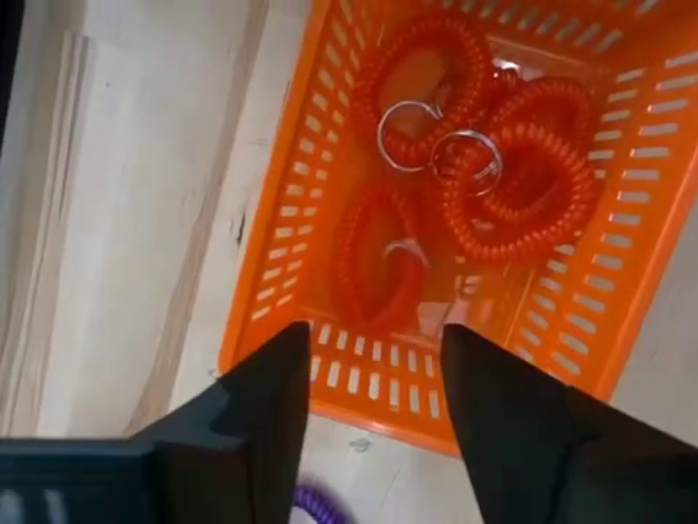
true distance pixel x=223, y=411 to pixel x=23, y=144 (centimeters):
19.7
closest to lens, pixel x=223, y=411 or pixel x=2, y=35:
pixel x=223, y=411
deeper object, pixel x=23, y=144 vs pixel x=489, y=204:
pixel x=23, y=144
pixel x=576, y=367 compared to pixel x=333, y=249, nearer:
pixel x=576, y=367
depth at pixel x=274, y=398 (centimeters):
6.9
